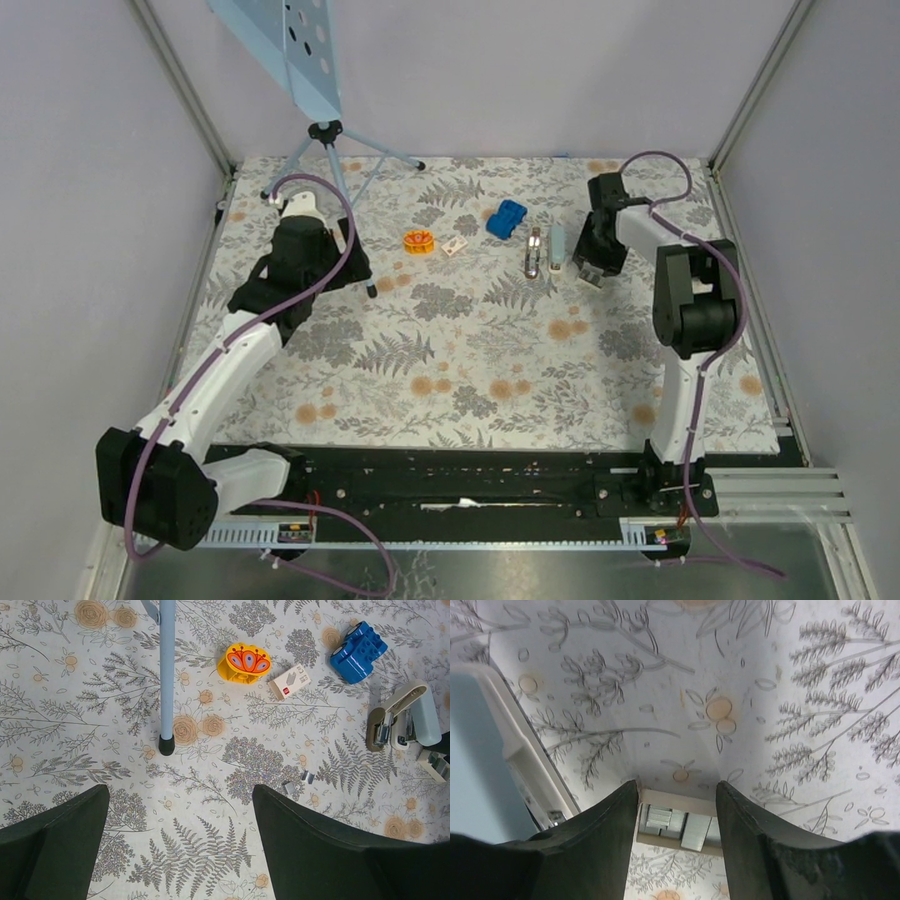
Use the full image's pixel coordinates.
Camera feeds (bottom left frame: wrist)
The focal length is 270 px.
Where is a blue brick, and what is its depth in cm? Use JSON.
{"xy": [359, 643], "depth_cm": 38.9}
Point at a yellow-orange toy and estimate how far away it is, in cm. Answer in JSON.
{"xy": [243, 662], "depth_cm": 34.0}
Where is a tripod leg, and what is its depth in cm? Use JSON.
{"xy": [167, 668], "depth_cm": 24.7}
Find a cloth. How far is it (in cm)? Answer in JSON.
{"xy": [180, 790], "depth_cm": 33.4}
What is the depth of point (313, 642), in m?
0.410
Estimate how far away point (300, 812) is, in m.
0.099
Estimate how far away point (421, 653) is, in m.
0.467
